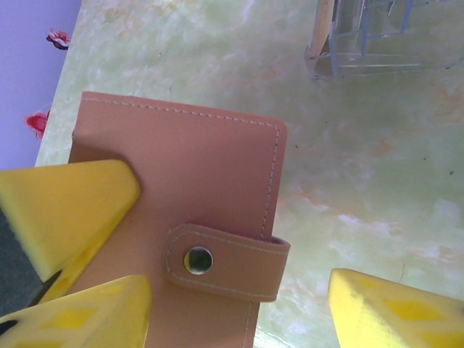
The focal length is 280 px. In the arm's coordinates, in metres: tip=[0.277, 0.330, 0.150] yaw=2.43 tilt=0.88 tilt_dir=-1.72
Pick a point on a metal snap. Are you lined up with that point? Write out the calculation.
Metal snap: at (197, 260)
Spot straight below the gripper: (246, 283)
Error right in the picture ≈ -0.012 m
Error up in the picture ≈ 0.008 m
Picture right, in the arm's axes = (cos(yaw), sin(yaw)) = (cos(2.43), sin(2.43)) = (-0.757, 0.653)
Picture up, in the arm's axes = (-sin(yaw), cos(yaw)) = (-0.653, -0.757)
Move = error right * picture right + error up * picture up = -0.012 * (-0.757, 0.653) + 0.008 * (-0.653, -0.757) = (0.004, -0.014) m
Target = tip + move = (0.277, 0.330) + (0.004, -0.014) = (0.281, 0.316) m
Distance to move = sqrt(0.004^2 + (-0.014)^2) = 0.015 m
Lined up (within 0.02 m)? 0.015 < 0.02, so yes
